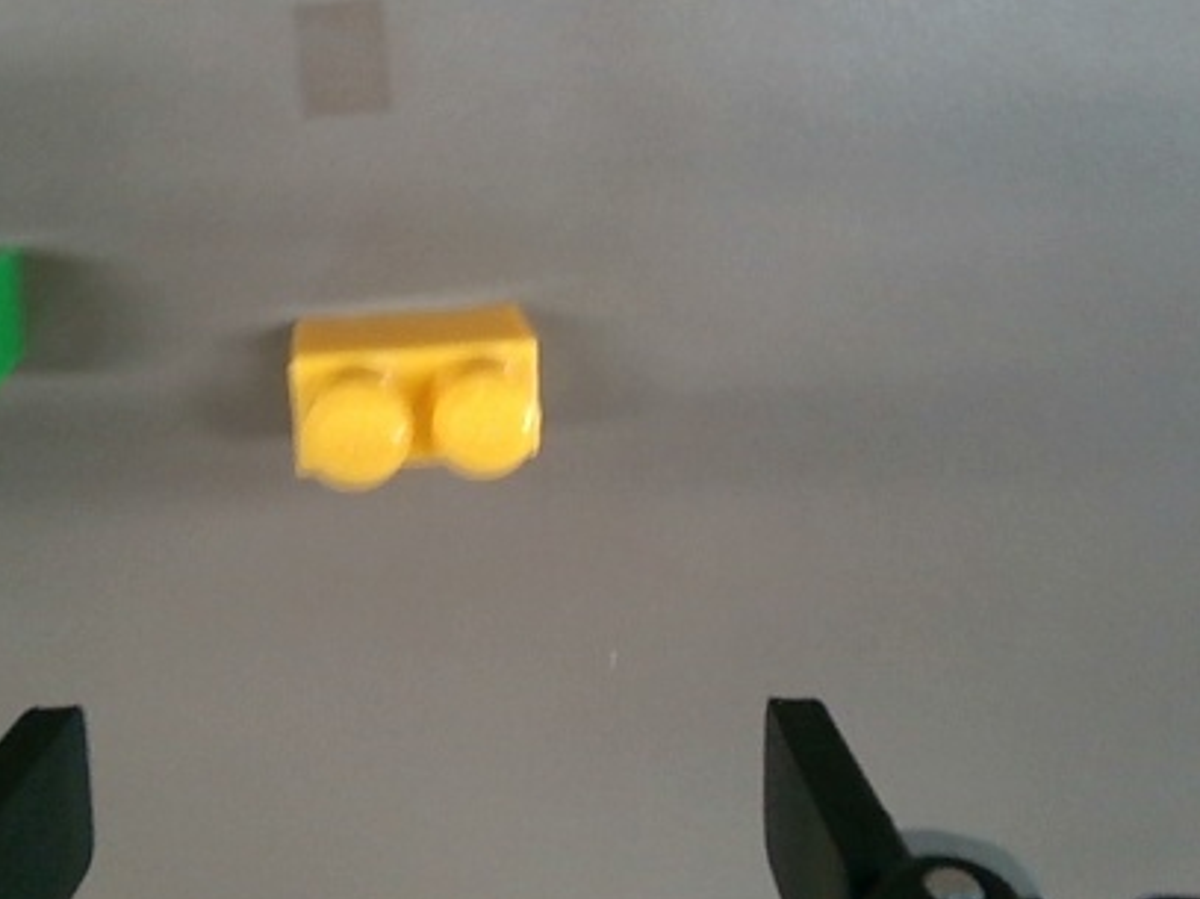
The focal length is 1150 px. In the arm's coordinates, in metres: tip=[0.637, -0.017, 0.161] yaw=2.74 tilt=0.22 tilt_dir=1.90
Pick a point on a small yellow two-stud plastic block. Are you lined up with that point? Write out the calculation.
Small yellow two-stud plastic block: pixel (393, 390)
Where the gripper would land: (387, 420)
Error right in the picture ≈ 0.002 m
Error up in the picture ≈ 0.006 m
Picture right, in the arm's axes = (cos(yaw), sin(yaw)) = (cos(2.74), sin(2.74)) = (-0.920, 0.391)
Picture up, in the arm's axes = (-sin(yaw), cos(yaw)) = (-0.391, -0.920)
Move = error right × picture right + error up × picture up = 0.002 × (-0.920, 0.391) + 0.006 × (-0.391, -0.920) = (-0.004, -0.005) m
New position = tip + move = (0.637, -0.017) + (-0.004, -0.005) = (0.633, -0.022) m
Distance to move = √((-0.004)² + (-0.005)²) = 0.006 m
Lined up (within 0.02 m)? 0.006 < 0.02, so yes
